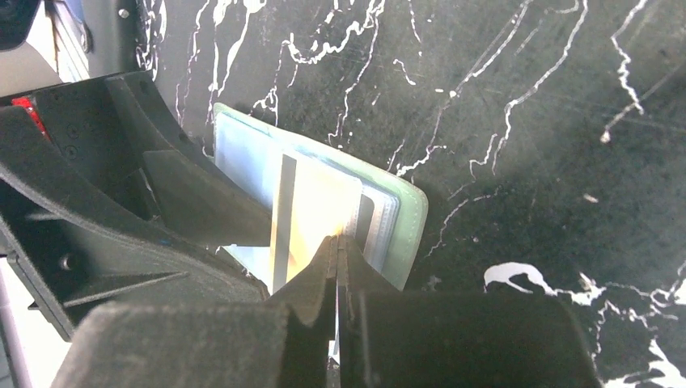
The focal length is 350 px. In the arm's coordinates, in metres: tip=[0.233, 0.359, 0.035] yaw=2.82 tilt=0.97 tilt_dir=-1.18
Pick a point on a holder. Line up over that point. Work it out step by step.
Holder: pixel (408, 234)
Going straight down, the gripper lands at: (360, 227)
Gap right in the picture ≈ 0.029 m
Gap up in the picture ≈ 0.003 m
Picture right, in the arm's axes = (cos(yaw), sin(yaw)) = (cos(2.82), sin(2.82)) = (-0.949, 0.316)
Picture up, in the arm's axes = (-sin(yaw), cos(yaw)) = (-0.316, -0.949)
Move = gap right × picture right + gap up × picture up = 0.029 × (-0.949, 0.316) + 0.003 × (-0.316, -0.949) = (-0.028, 0.006) m
Target = tip + move = (0.233, 0.359) + (-0.028, 0.006) = (0.205, 0.365) m
Distance to move = √((-0.028)² + 0.006²) = 0.029 m
Lined up already (within 0.02 m)? 0.029 ≥ 0.02, so no
